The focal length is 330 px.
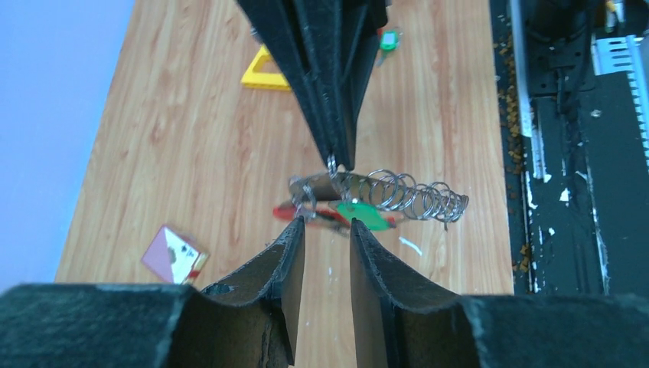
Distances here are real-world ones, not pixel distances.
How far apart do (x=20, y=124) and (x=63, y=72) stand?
0.124 metres

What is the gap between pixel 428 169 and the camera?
0.426 m

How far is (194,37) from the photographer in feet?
2.079

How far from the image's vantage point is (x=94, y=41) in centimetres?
64.4

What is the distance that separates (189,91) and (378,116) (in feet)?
1.161

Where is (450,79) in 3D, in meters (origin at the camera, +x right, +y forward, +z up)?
(0.165, 0.453, 0.148)

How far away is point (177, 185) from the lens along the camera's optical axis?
0.541 m

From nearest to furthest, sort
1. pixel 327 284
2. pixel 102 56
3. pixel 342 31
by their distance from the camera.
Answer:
pixel 342 31 → pixel 327 284 → pixel 102 56

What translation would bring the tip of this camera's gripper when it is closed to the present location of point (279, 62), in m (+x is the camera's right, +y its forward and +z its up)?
(-0.020, -0.009, 0.070)

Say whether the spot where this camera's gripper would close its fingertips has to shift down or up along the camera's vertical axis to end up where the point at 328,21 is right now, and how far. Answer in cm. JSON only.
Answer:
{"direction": "up", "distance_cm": 8.3}

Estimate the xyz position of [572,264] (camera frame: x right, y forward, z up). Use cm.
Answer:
(25.9, 35.1, -8.2)

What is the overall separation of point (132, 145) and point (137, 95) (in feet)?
0.353

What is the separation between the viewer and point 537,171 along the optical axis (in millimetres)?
388

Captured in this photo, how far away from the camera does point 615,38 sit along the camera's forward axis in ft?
1.326

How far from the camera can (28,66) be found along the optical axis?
543 millimetres

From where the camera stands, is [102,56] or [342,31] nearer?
[342,31]

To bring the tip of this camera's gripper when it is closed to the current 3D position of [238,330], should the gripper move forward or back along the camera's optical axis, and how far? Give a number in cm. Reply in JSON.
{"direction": "back", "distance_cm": 10.3}

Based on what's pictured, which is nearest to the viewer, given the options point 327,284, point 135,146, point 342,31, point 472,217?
point 342,31

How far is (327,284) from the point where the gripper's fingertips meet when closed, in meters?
0.293

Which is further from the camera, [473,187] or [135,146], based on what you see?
[135,146]

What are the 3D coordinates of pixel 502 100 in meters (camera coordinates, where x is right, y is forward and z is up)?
(0.231, 0.442, 0.116)

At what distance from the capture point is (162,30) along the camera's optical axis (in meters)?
0.670

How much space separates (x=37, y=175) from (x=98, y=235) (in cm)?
14.2

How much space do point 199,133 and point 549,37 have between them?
1.741 feet

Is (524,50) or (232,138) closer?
(524,50)

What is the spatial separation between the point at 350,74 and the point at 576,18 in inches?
15.47

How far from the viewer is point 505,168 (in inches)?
16.29
